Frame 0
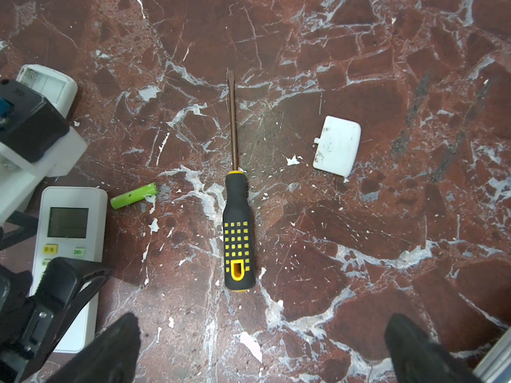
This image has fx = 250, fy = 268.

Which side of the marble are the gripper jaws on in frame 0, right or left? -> left
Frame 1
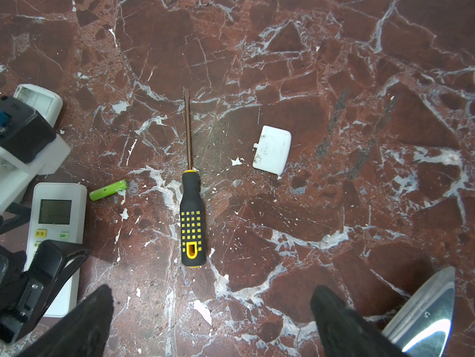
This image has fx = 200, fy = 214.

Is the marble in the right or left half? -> right
